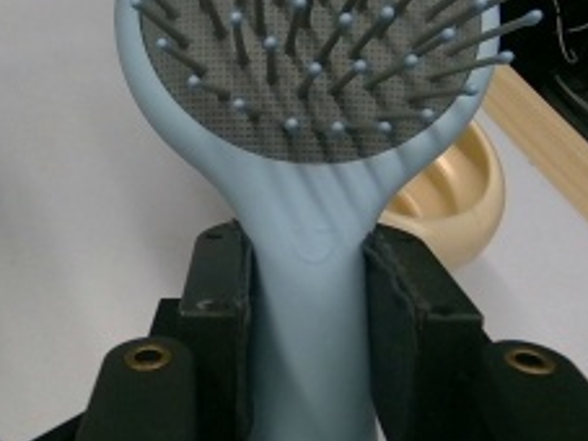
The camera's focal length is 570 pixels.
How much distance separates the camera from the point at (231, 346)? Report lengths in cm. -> 7.3 centimeters
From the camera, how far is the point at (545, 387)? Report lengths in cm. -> 6.5 centimeters
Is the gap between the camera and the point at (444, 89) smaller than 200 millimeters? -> yes
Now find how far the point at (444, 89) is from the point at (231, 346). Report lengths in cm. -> 5.7 centimeters
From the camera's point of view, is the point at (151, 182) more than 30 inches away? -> no
